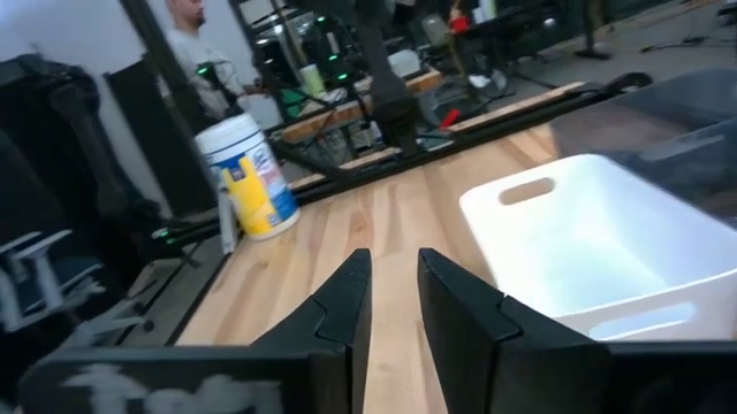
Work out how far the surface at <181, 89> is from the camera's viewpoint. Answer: 68.0 cm
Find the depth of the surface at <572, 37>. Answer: 426.3 cm
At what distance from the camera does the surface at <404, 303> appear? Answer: 39.5 cm
